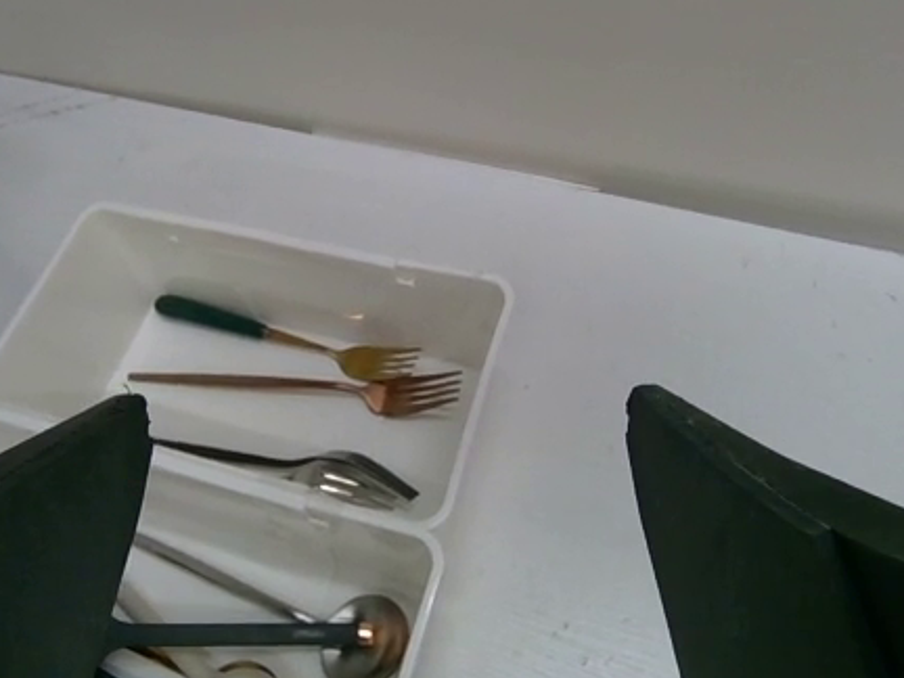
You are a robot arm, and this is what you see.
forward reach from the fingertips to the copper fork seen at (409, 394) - 19.6 centimetres
